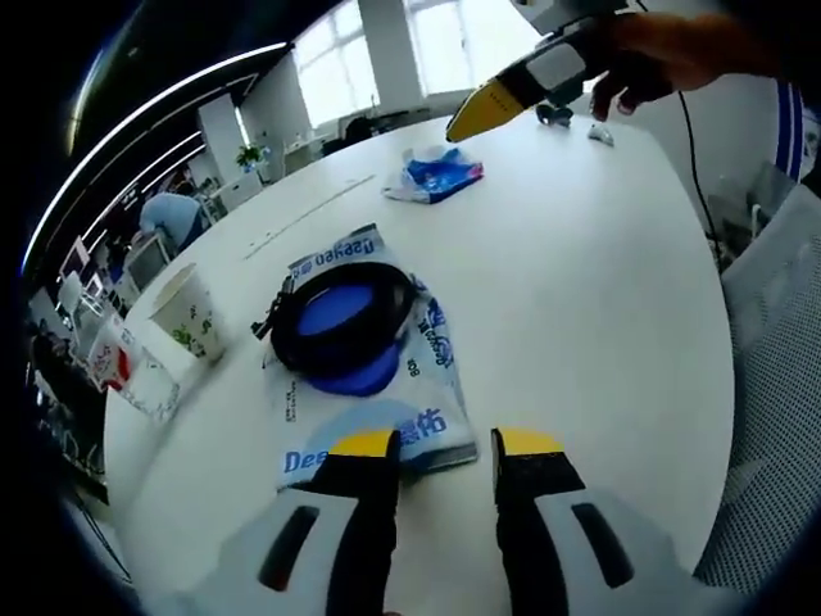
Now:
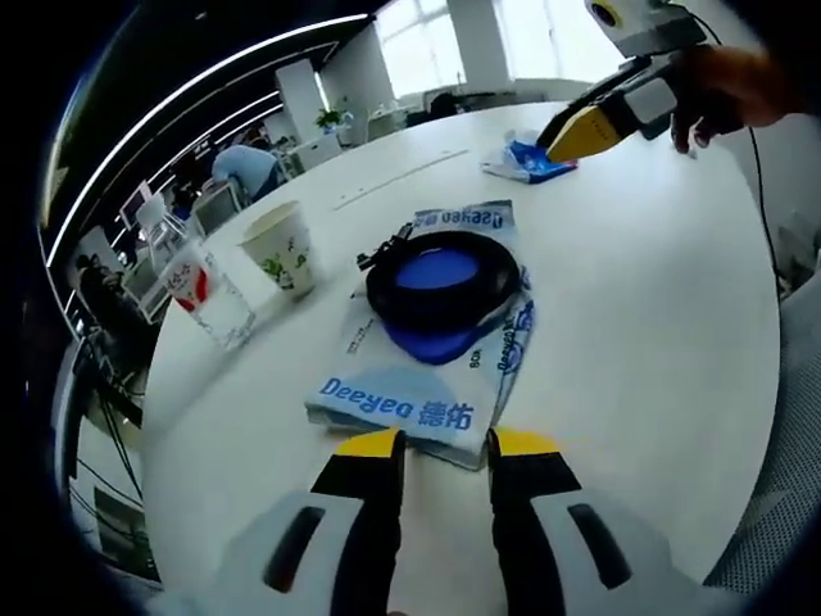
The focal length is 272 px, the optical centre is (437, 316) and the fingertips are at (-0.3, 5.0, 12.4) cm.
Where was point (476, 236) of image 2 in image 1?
[356, 265]
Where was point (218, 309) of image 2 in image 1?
[144, 385]
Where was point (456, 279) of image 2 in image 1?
[354, 309]
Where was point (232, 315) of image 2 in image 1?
[157, 388]
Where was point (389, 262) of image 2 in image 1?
[284, 319]
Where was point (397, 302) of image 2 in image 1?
[308, 353]
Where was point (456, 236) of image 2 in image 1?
[337, 273]
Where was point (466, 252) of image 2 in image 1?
[354, 282]
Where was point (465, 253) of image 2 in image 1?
[353, 284]
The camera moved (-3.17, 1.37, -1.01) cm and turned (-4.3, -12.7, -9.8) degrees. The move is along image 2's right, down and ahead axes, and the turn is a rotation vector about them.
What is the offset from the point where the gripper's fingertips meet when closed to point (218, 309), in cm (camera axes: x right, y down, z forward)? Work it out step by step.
In image 1: (144, 385)
Lens distortion: too large to triangulate
Estimated depth ≈ 19.2 cm
Right of the camera ≈ -20.4 cm
Down from the camera ≈ -0.6 cm
Offset = (right, down, depth) - fingertips = (-20.4, -0.6, 19.2) - (-0.3, 5.0, 12.4) = (-20.1, -5.6, 6.8) cm
Between the fingers? no
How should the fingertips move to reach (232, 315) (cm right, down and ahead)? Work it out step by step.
In image 1: (157, 388)
Lens distortion: too large to triangulate
Estimated depth ≈ 20.9 cm
Right of the camera ≈ -20.0 cm
Down from the camera ≈ -0.1 cm
Offset = (right, down, depth) - fingertips = (-20.0, -0.1, 20.9) - (-0.3, 5.0, 12.4) = (-19.7, -5.1, 8.5) cm
Between the fingers? no
